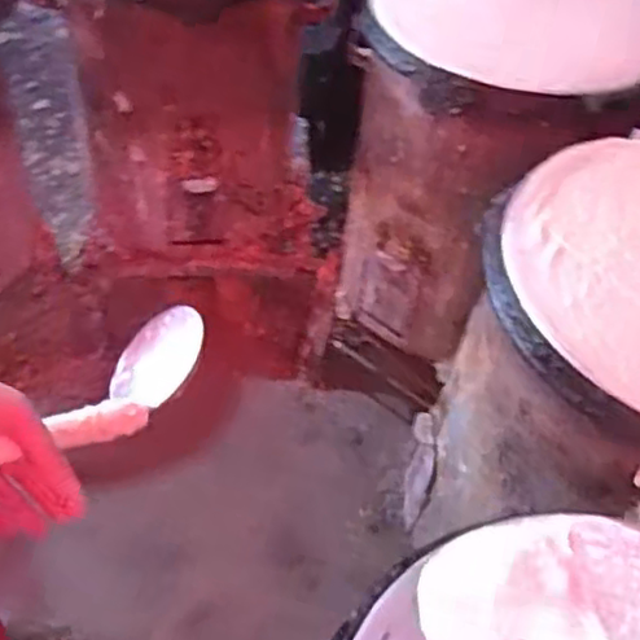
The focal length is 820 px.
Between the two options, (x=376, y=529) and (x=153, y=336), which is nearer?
(x=153, y=336)

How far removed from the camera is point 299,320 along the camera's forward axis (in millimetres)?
1617

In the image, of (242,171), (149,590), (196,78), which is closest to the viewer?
(196,78)

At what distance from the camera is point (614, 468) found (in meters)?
0.736

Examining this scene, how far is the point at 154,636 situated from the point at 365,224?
2.464 feet

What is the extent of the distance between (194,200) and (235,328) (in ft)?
1.486

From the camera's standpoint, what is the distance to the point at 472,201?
1.058m

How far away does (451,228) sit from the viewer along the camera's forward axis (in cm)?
109.9

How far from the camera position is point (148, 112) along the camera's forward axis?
1.180 m

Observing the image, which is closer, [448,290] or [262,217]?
[448,290]

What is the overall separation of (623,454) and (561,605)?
211mm

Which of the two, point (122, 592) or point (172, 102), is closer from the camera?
point (172, 102)

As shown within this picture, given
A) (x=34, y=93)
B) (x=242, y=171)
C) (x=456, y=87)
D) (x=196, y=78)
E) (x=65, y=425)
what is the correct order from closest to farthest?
(x=65, y=425) → (x=456, y=87) → (x=196, y=78) → (x=242, y=171) → (x=34, y=93)

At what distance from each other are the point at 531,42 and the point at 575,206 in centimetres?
42.2

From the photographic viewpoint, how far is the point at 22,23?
7.206ft

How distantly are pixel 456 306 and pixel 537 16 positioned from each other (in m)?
0.410

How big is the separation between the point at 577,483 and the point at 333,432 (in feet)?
2.770

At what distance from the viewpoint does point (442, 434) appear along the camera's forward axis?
3.208 ft

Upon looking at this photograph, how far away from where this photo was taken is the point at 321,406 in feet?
5.297

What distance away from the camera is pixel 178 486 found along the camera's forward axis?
154.2 centimetres

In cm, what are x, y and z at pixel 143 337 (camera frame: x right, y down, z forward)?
(-14.1, 1.4, 64.3)

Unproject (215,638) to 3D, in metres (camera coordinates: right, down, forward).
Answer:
(-0.175, 0.526, 1.345)
